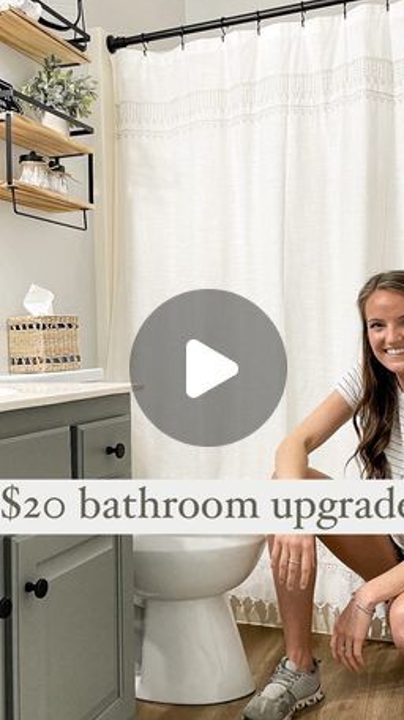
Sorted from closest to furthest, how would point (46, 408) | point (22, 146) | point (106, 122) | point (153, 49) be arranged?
1. point (46, 408)
2. point (22, 146)
3. point (106, 122)
4. point (153, 49)

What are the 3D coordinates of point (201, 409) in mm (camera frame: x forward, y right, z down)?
(2442, -2, 154)

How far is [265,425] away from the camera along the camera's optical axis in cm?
238

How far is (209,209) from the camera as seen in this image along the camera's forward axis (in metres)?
2.44

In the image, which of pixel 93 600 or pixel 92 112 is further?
pixel 92 112

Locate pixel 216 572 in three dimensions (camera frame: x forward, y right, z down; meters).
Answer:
(1.94, 0.04, 0.52)

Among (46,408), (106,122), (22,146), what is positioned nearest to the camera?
(46,408)

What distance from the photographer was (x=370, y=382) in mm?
1954

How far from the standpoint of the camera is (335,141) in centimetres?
229

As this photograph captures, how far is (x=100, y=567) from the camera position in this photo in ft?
5.19

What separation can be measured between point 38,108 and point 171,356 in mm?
848

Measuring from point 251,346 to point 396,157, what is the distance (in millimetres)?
691

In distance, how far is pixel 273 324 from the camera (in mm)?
2371

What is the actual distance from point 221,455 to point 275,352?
357 millimetres

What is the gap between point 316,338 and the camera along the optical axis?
7.66 feet

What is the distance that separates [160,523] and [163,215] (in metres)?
1.03

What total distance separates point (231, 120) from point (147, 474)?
1124 mm

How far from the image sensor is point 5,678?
4.27ft

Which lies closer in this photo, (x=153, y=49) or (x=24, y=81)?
(x=24, y=81)

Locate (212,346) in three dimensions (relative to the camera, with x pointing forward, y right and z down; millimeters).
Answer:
(2452, 32, -42)

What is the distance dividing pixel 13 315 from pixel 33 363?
0.17 meters

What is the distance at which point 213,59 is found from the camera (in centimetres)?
243

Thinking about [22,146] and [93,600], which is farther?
[22,146]
